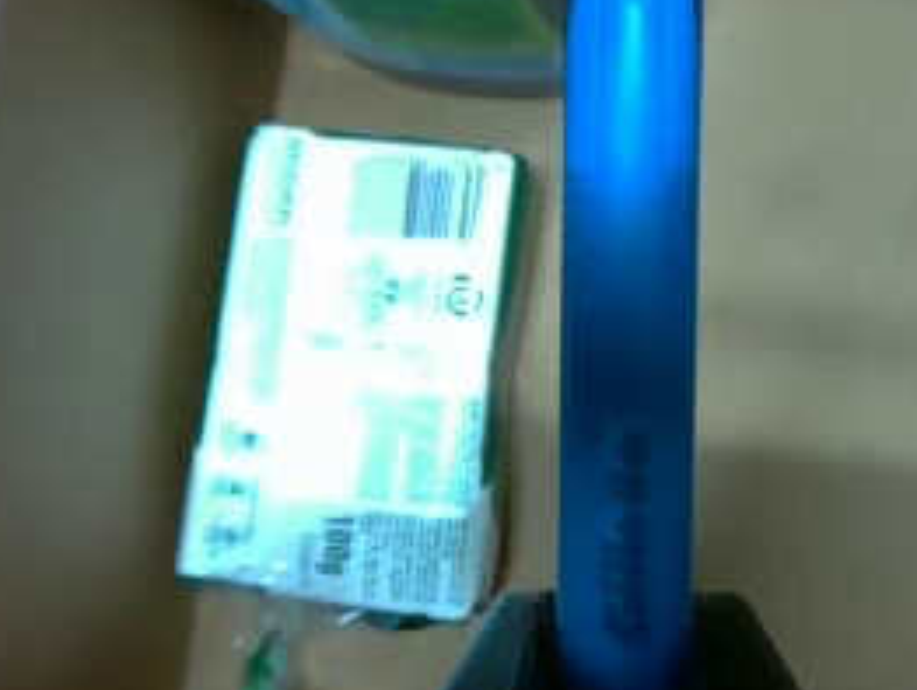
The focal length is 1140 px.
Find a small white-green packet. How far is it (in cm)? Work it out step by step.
Position in the image: (337, 485)
Edge pixels: (331, 602), (389, 140)
Size in pixels = √((389 - 331)² + (602 - 140)²) = 466 px
Actual size ≈ 8.4 cm
Depth = focal length × actual size / size in pixels = 1140 × 8.4 / 466 = 20.5 cm
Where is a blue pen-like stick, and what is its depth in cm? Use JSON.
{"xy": [635, 5], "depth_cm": 8.4}
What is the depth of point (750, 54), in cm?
23.3
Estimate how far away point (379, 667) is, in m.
0.22
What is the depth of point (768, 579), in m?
0.22
